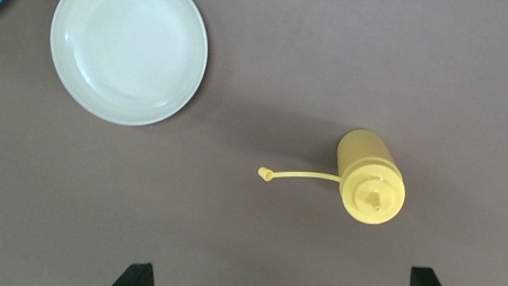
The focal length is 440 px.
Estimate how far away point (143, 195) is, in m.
0.604
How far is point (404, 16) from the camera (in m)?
0.551
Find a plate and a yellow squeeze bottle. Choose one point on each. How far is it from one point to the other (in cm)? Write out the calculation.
Plate: pixel (129, 45), depth ~ 56.3 cm
Yellow squeeze bottle: pixel (370, 181), depth ~ 41.4 cm
Gap in the image plane ~ 33.1 cm
Depth gap = 56.3 - 41.4 = 14.9 cm
Total distance = sqrt(gap in the image plane**2 + depth gap**2) = sqrt(33.1**2 + 14.9**2) = 36.3 cm
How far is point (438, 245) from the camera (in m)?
0.606
